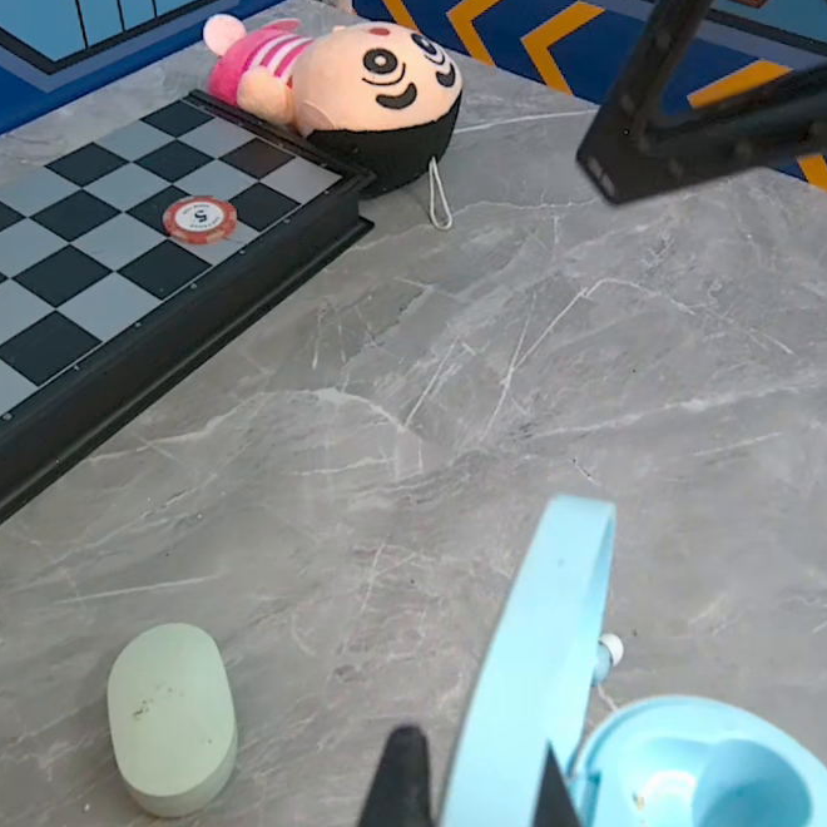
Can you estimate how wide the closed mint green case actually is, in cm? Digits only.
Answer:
4.2
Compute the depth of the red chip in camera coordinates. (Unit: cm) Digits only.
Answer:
47.7
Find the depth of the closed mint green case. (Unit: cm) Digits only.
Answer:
29.2
